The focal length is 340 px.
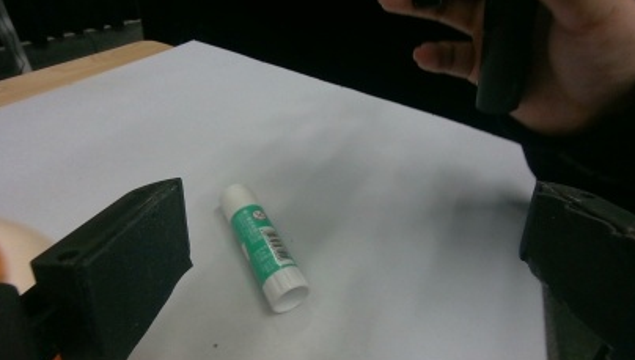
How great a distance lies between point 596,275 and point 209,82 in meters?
0.434

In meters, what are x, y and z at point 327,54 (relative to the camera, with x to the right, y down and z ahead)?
(0.030, -0.363, 0.985)

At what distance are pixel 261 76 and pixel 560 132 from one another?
359 millimetres

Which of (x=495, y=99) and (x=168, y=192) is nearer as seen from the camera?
(x=168, y=192)

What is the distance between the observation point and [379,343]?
20.0 centimetres

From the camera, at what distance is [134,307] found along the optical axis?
6.5 cm

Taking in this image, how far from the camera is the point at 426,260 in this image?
252 millimetres

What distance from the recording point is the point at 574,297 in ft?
0.231

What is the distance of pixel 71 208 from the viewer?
24.9 centimetres

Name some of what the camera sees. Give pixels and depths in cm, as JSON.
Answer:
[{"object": "glue stick", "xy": [264, 246], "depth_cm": 21.3}]

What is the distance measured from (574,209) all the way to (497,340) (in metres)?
0.178

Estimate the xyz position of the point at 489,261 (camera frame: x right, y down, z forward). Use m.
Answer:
(0.132, 0.063, 0.259)

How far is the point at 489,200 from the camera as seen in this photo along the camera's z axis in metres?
0.317

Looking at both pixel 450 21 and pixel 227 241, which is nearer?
pixel 450 21

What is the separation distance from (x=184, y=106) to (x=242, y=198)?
0.190 meters

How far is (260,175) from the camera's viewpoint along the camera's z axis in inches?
11.94

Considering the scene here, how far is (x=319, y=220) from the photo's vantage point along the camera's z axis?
27.0 cm

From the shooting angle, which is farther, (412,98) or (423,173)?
(412,98)
